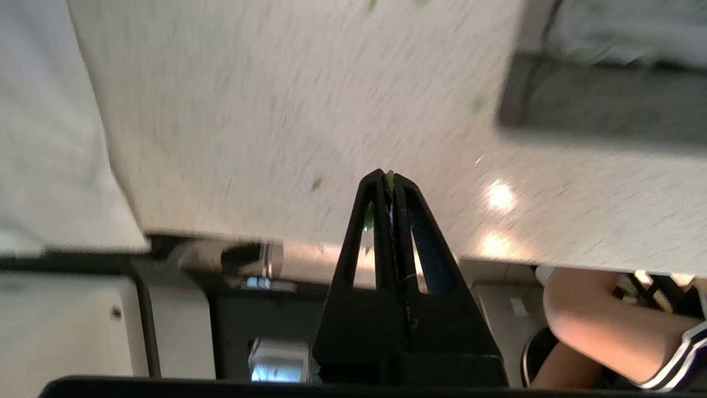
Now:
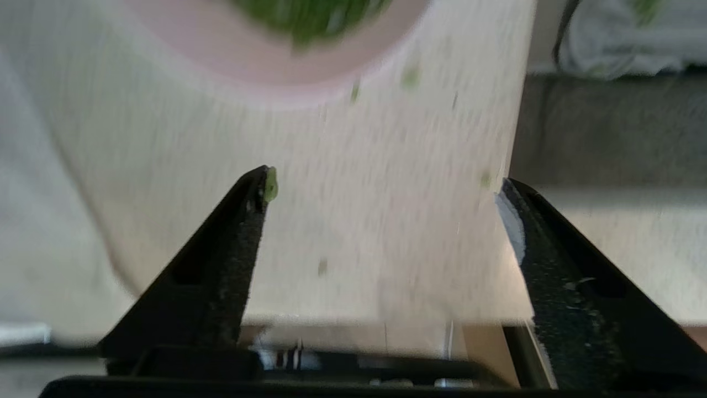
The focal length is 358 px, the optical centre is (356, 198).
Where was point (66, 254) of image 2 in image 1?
[60, 145]
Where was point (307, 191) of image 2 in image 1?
[314, 101]
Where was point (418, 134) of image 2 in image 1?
[424, 54]
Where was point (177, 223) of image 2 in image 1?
[181, 122]
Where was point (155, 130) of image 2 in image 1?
[176, 19]
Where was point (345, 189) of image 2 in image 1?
[350, 102]
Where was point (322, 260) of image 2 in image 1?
[318, 176]
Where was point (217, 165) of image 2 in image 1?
[231, 63]
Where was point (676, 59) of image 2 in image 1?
[647, 53]
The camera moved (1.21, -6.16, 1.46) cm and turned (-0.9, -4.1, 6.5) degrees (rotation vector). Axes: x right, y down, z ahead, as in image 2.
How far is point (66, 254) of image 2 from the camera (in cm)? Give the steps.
In image 1: (60, 145)
Lens distortion: small
Corrected for the turn = (60, 145) rotated by (0.9, 4.1, -6.5) degrees = (96, 173)
Disparity in y = 173 − 254 = -81 px
Pixels from centre = 173 − 198 = -25 px
Depth = (focal length × move down − pixels from centre × move ahead) ÷ disparity = (358 × (-6.16) − (-25) × 1.46) ÷ (-81) = (-2205.28 − (-36.5)) ÷ (-81) = -2168.78 ÷ (-81) = 26.8 cm
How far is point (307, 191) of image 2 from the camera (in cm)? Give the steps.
In image 1: (314, 101)
Lens distortion: small
Corrected for the turn = (314, 101) rotated by (0.9, 4.1, -6.5) degrees = (329, 100)
Disparity in y = 100 − 191 = -91 px
Pixels from centre = 100 − 198 = -98 px
Depth = (focal length × move down − pixels from centre × move ahead) ÷ disparity = (358 × (-6.16) − (-98) × 1.46) ÷ (-91) = (-2205.28 − (-143.08)) ÷ (-91) = -2062.2 ÷ (-91) = 22.7 cm
